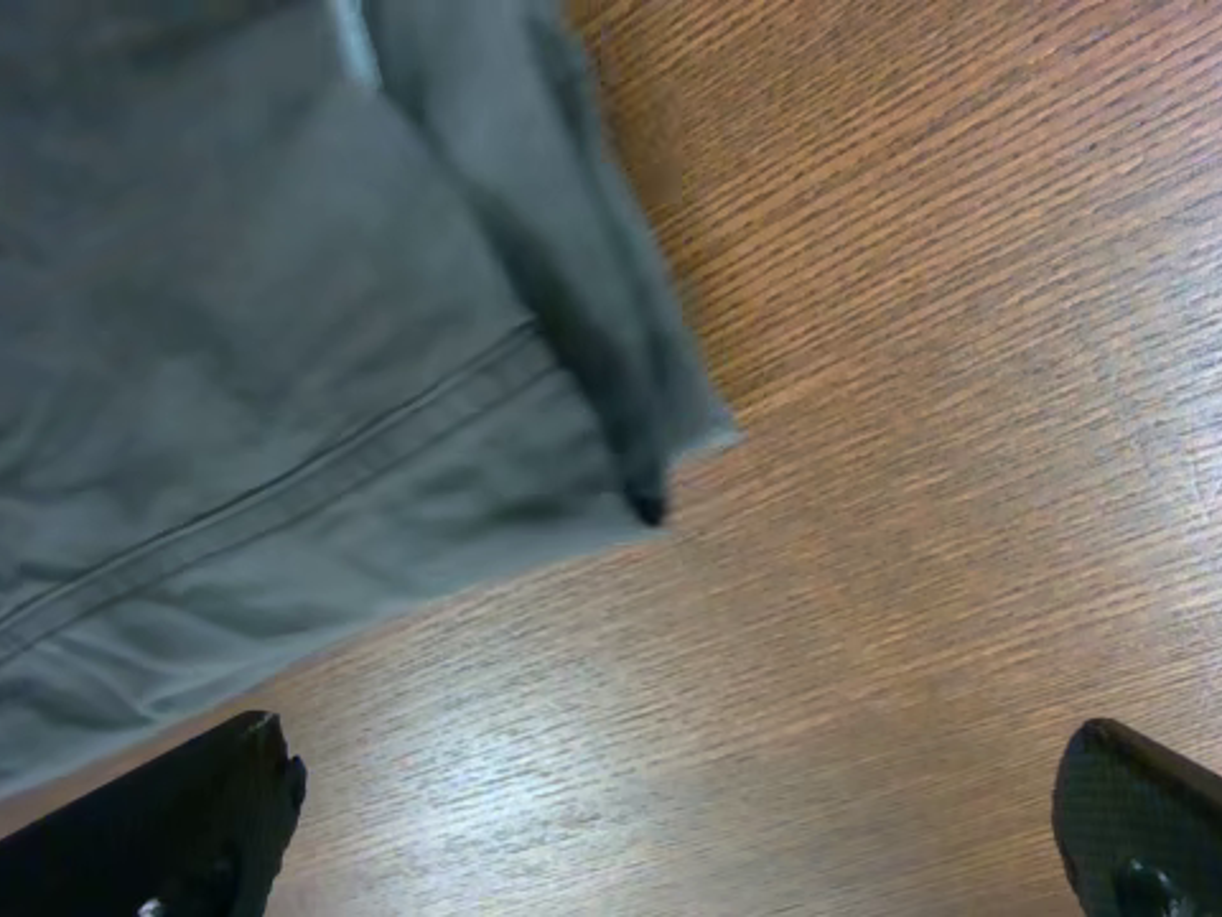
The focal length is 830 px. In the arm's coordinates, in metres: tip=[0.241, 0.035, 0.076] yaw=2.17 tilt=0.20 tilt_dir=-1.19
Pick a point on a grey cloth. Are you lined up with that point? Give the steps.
Grey cloth: at (288, 383)
Spot straight below the gripper: (759, 463)
Offset right in the picture ≈ -0.108 m
Offset up in the picture ≈ 0.012 m
Picture right, in the arm's axes = (cos(yaw), sin(yaw)) = (cos(2.17), sin(2.17)) = (-0.564, 0.826)
Picture up, in the arm's axes = (-sin(yaw), cos(yaw)) = (-0.826, -0.564)
Move = offset right × picture right + offset up × picture up = -0.108 × (-0.564, 0.826) + 0.012 × (-0.826, -0.564) = (0.051, -0.096) m
New position = tip + move = (0.241, 0.035) + (0.051, -0.096) = (0.292, -0.061) m
Distance to move = √(0.051² + (-0.096)²) = 0.109 m
Lined up (within 0.02 m)? 0.109 ≥ 0.02, so no
